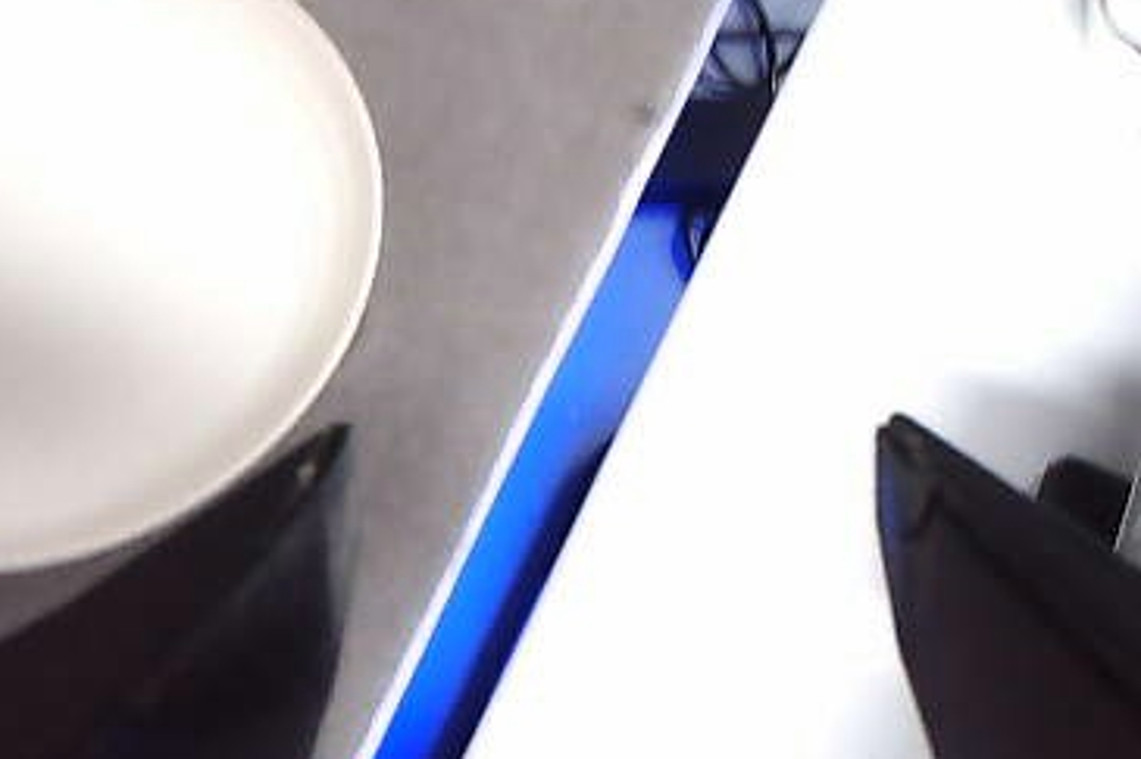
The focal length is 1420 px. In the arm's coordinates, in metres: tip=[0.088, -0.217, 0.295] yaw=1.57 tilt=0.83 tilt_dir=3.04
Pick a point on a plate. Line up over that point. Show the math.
Plate: at (7, 232)
Where the gripper would land: (507, 745)
Error right in the image ≈ -0.151 m
Error up in the image ≈ 0.139 m
Image right, in the arm's axes = (cos(yaw), sin(yaw)) = (cos(1.57), sin(1.57)) = (0.001, 1.000)
Image up, in the arm's axes = (-sin(yaw), cos(yaw)) = (-1.000, 0.001)
Move = error right · image right + error up · image up = -0.151 · (0.001, 1.000) + 0.139 · (-1.000, 0.001) = (-0.139, -0.151) m
Goal = tip + move = (0.088, -0.217) + (-0.139, -0.151) = (-0.051, -0.368) m
Length of the move = √((-0.139)² + (-0.151)²) = 0.205 m
Already lined up (within 0.02 m)? 0.205 ≥ 0.02, so no
